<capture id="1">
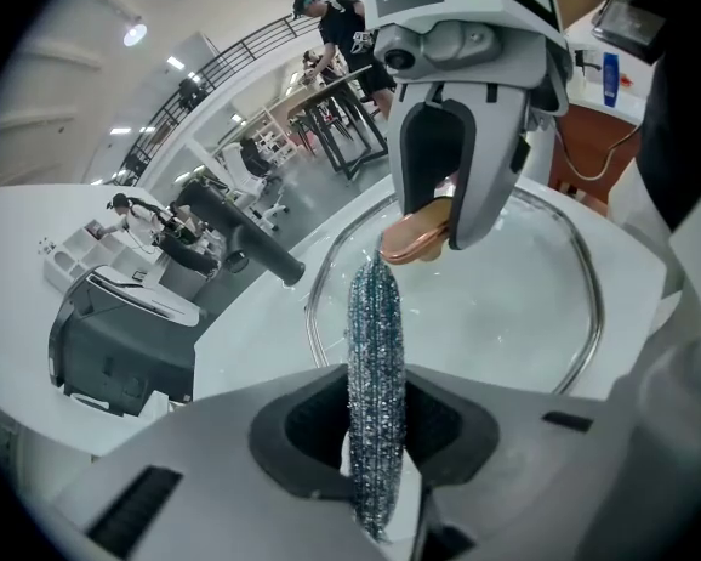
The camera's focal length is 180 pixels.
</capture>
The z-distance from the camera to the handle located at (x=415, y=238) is 4.5 inches.
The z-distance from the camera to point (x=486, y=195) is 2.9 inches.
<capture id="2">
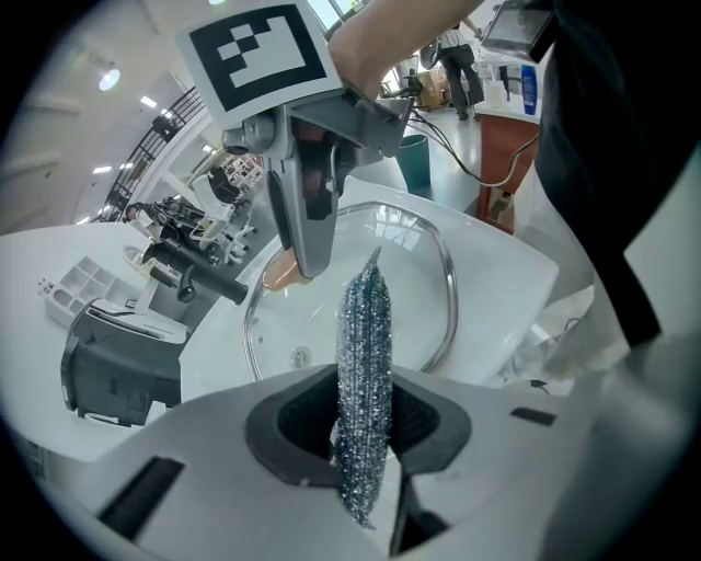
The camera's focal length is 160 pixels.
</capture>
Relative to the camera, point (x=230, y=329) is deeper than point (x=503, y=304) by 6.4 inches.
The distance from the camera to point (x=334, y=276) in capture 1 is 9.9 inches.
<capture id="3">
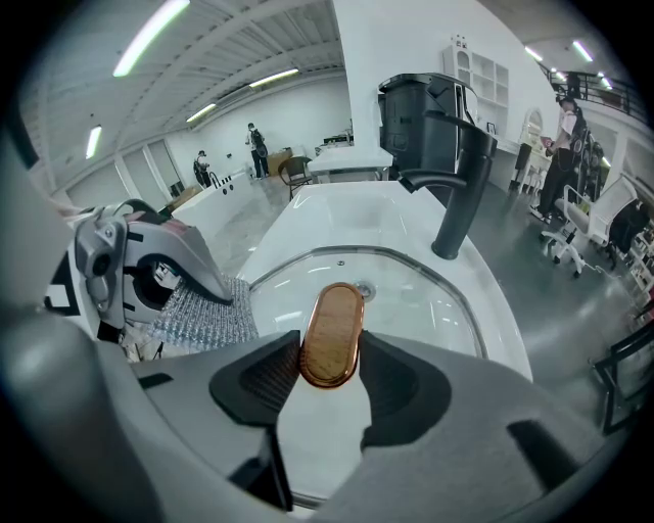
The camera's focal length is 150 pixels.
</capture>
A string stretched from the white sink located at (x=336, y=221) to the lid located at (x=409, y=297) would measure 11.1 inches.
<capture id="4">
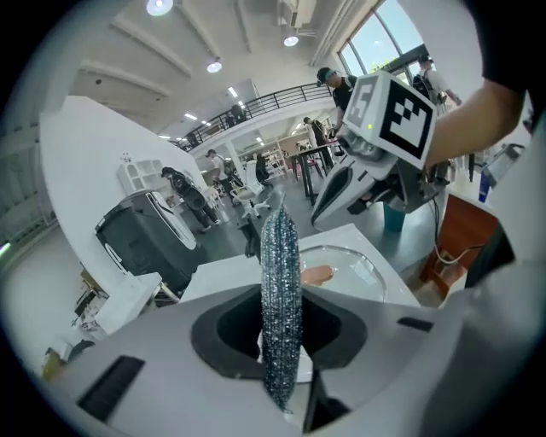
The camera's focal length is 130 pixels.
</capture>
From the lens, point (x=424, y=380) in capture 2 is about 2.9 inches away.
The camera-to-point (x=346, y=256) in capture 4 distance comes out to 14.0 inches.
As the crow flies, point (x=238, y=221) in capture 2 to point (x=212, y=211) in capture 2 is 49.0 inches.
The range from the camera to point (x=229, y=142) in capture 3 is 145.8 inches.
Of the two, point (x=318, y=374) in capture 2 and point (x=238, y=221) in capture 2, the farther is point (x=238, y=221) in capture 2.
